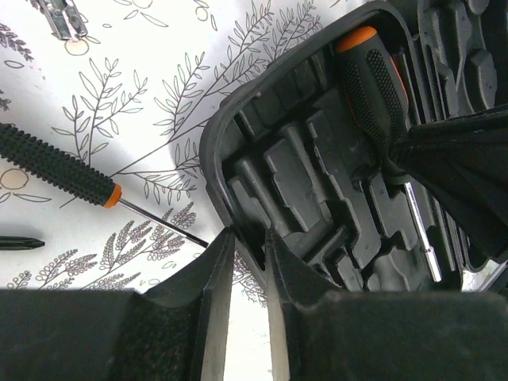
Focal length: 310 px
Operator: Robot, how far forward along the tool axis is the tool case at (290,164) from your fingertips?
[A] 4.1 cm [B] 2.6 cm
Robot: B
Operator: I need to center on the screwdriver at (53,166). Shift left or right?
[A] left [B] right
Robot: A
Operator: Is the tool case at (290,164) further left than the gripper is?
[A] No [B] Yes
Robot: A
